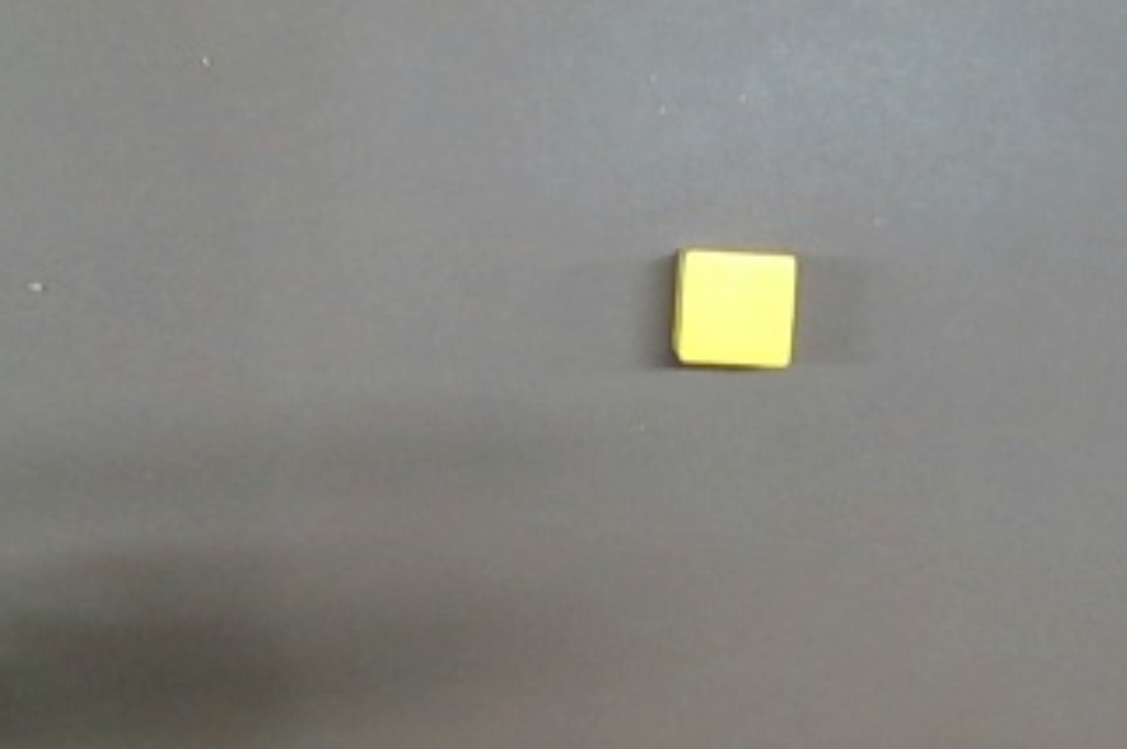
The span of the block at (x=733, y=292) from edge to edge is 5.2 centimeters.
